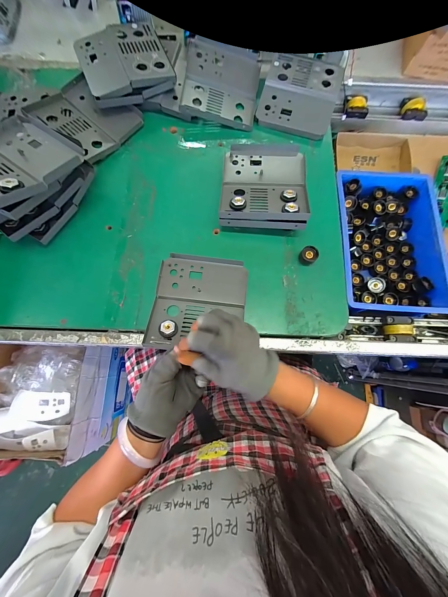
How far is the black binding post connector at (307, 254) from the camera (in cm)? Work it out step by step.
Edge pixels: (298, 255), (319, 255)
Real size ≈ 3.8 cm
Size in the image = 319 - 298 = 21 px
Focal length ≈ 240 px
Depth = focal length * real size / size in the image = 240 * 3.8 / 21 = 43.4 cm
